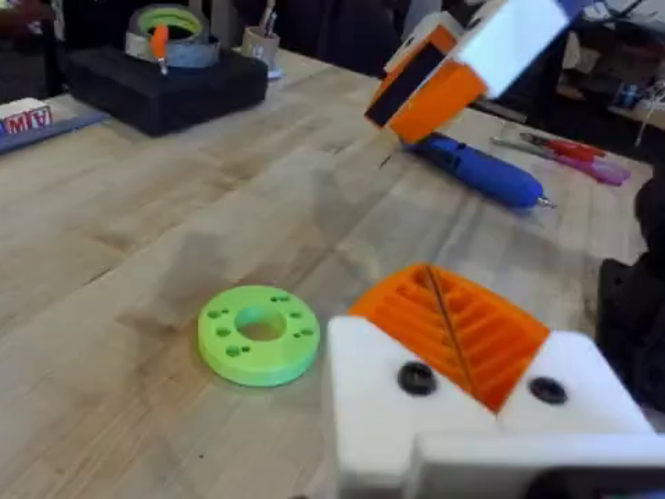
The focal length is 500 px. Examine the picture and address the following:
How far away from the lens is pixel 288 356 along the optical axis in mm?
345

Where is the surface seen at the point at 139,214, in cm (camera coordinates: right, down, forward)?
(-18.9, -3.5, 48.3)

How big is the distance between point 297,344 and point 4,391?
7.42 inches

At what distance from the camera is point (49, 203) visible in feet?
1.543

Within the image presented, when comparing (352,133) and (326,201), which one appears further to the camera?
(352,133)

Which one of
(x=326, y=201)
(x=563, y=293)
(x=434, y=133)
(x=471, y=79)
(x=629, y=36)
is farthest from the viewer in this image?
(x=629, y=36)

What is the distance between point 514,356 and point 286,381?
0.237m

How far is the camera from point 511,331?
0.459 ft

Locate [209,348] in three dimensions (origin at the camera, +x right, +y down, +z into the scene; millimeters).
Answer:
(-84, 68, 340)

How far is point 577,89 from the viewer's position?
6.122ft

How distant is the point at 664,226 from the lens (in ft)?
1.291

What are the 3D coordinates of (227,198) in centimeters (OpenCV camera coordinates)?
(-11.2, -5.4, 53.5)

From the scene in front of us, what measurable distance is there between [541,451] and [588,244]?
0.582 m

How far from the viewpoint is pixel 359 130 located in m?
0.761

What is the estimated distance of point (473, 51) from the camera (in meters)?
0.296

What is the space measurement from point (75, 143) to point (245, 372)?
0.397 m

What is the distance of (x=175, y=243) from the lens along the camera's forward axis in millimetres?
457

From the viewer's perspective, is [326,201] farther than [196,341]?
Yes

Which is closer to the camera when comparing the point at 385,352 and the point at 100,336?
the point at 385,352

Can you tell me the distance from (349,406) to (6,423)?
0.278 metres

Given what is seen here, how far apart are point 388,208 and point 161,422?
0.358 meters

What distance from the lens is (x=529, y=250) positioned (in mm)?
566

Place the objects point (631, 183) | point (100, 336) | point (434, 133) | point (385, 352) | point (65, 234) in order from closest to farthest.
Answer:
point (385, 352), point (100, 336), point (65, 234), point (434, 133), point (631, 183)
